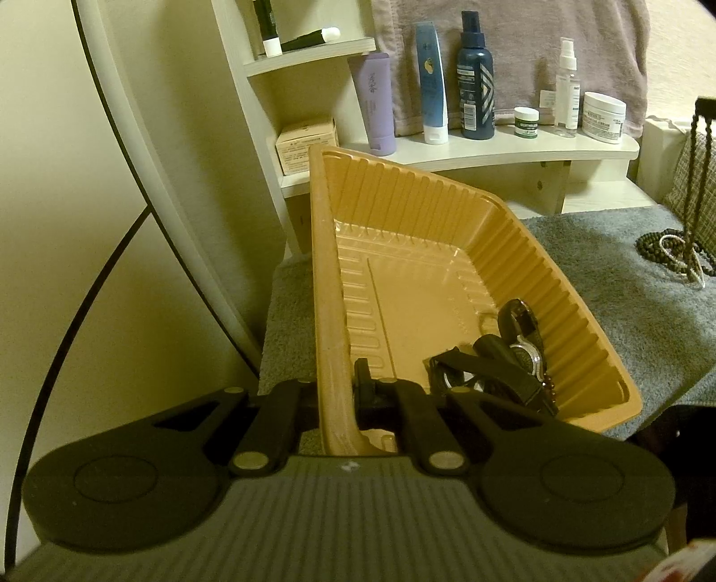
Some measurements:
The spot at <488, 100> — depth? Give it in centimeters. The depth is 29.5 cm.
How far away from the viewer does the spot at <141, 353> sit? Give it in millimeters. Maybe 299 mm.
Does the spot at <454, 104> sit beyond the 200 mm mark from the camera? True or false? true
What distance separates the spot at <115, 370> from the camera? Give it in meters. Approximately 0.254 m.
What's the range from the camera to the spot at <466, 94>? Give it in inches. 11.8 in or so.
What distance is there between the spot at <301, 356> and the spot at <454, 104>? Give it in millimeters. Estimated: 315 mm.
